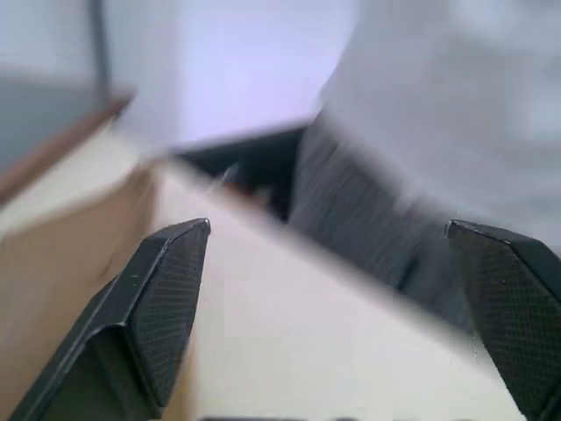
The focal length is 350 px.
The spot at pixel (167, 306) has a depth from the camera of seven centimetres.
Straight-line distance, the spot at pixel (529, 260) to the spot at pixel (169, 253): seven centimetres.
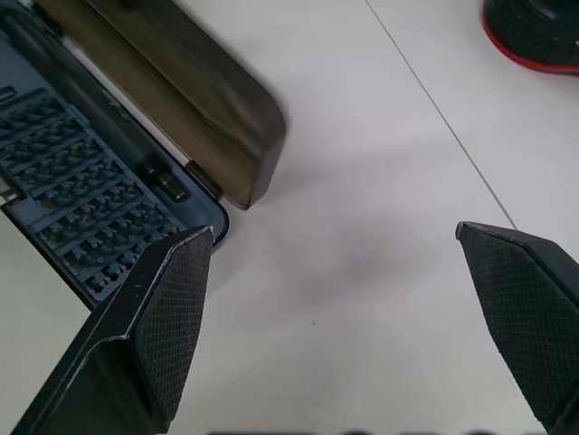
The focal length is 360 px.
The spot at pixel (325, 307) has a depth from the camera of twenty centimetres.
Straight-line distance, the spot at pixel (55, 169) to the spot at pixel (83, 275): six centimetres.
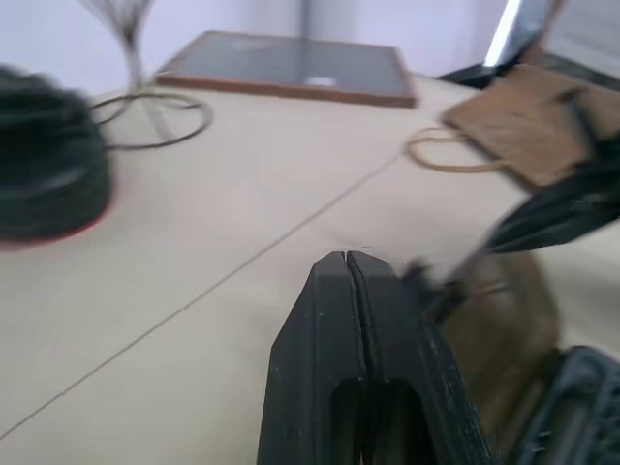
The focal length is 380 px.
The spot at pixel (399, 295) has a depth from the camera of seven centimetres.
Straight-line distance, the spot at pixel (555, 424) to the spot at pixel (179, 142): forty-two centimetres.
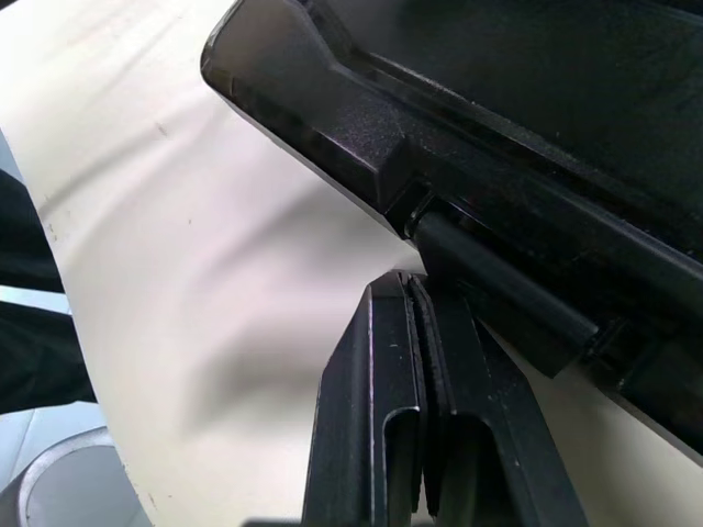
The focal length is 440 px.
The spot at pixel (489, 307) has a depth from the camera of seven centimetres.
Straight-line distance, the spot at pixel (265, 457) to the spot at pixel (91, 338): seven centimetres.
